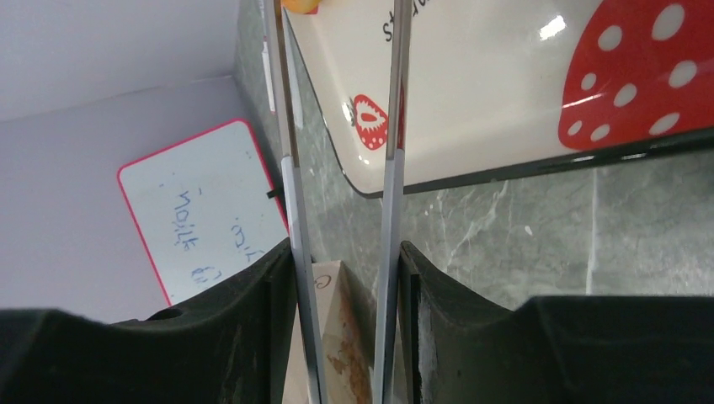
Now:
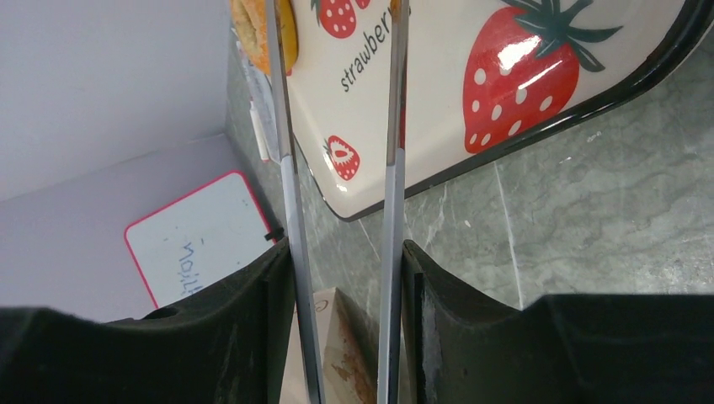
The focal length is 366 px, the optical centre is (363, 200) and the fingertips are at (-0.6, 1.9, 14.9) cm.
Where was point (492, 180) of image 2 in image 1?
[583, 185]
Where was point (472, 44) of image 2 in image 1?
out of view
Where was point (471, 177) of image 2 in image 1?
[551, 175]
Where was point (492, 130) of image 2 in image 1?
[611, 122]
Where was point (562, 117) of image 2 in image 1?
out of view
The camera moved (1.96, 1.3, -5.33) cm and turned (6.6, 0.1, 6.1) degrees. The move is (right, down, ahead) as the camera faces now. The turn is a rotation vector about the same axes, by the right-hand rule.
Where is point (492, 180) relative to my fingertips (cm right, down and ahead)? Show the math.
Match in image 1: (583, 185)
Lens distortion: small
Without the rotation = (583, 185) rotated by (-6.6, -0.1, -6.1) degrees = (581, 204)
Disparity in x = 581 − 492 = 89 px
Pixels from centre = 581 − 363 = 218 px
Depth = (focal length × move right − pixels from centre × move ahead) / disparity = (366 × 1.96 − 218 × (-5.33)) / 89 = (717.36 − (-1161.94)) / 89 = 1879.3 / 89 = 21.1 cm
Right of the camera = (x − centre x) × depth / focal length = (492 − 363) × 21.1 / 366 = 7.4 cm
Down from the camera = (y − centre y) × depth / focal length = (180 − 200) × 21.1 / 366 = -1.2 cm
Offset = (right, down, depth) − fingertips = (7.4, -1.2, 21.1) − (-0.6, 1.9, 14.9) = (8.0, -3.1, 6.2) cm
Would the fingertips close on that exact spot? no
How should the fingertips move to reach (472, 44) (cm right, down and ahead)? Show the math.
Match in image 1: out of view, so can't triangulate
Estimated depth ≈ 17.9 cm
Right of the camera = (x − centre x) × depth / focal length = (472 − 363) × 17.9 / 366 = 5.3 cm
Down from the camera = (y − centre y) × depth / focal length = (44 − 200) × 17.9 / 366 = -7.6 cm
Offset = (right, down, depth) − fingertips = (5.3, -7.6, 17.9) − (-0.6, 1.9, 14.9) = (5.9, -9.5, 3.0) cm
Would the fingertips close on that exact spot? no
